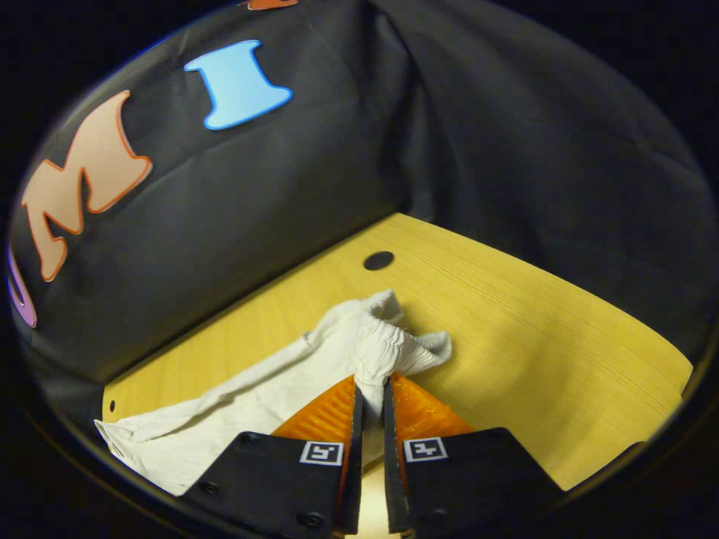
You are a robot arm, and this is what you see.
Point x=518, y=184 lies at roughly 45.8 cm from the camera.
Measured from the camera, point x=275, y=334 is 31.0 cm away.
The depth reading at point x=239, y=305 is 40.4 cm.
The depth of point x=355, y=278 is 37.1 cm.
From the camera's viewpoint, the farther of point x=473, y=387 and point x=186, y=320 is point x=186, y=320.
